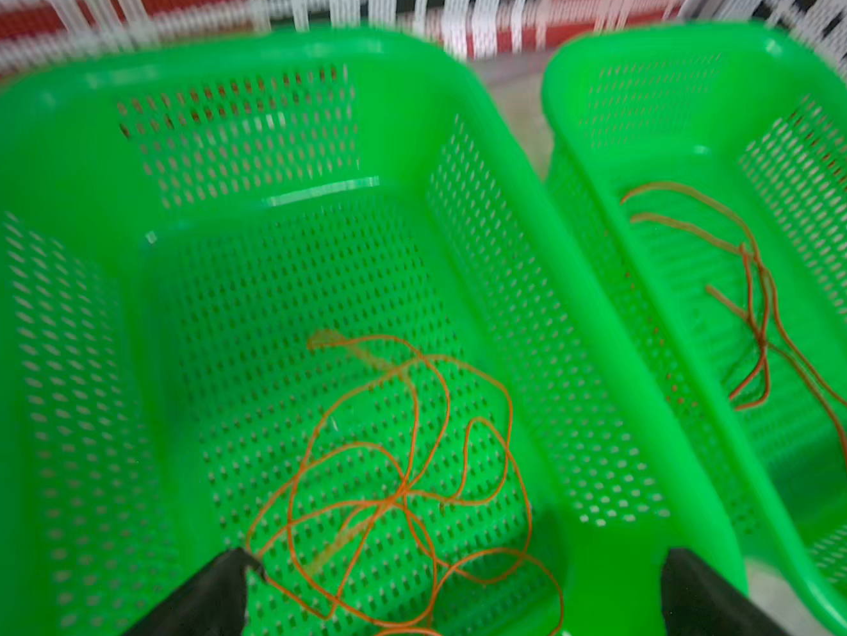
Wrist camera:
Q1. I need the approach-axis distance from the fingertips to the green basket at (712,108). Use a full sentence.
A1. The green basket at (712,108) lies ahead of the gripper tips, along the gripper axis, by 0.370 m.

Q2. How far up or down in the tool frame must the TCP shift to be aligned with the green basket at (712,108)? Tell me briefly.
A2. It's 0.079 m up.

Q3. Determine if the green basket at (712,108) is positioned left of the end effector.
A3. no

